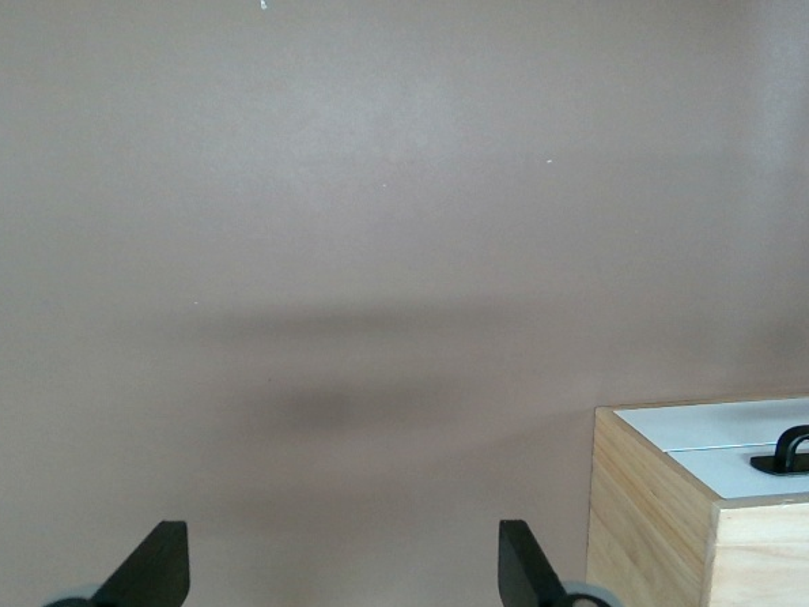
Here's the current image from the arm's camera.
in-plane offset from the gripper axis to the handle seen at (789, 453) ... 34.7 centimetres right; 6.0 centimetres down
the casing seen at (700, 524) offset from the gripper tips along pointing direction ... 23.3 centimetres
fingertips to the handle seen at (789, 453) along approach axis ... 26.0 centimetres
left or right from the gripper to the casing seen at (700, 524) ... right
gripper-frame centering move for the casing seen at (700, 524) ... 26.0 centimetres right; 10.7 centimetres down
